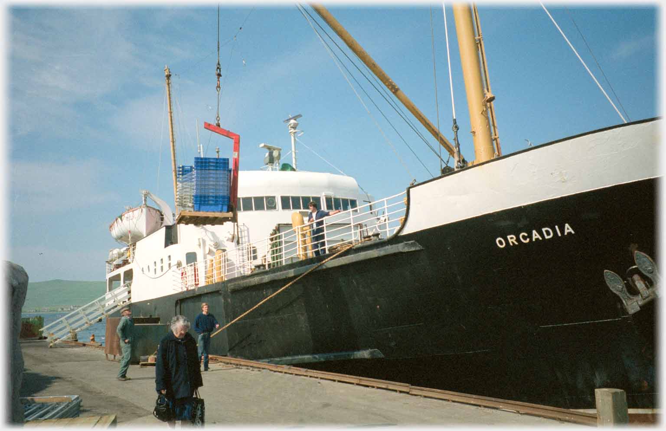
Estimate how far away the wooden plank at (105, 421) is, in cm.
505.5
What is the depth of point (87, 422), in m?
4.871
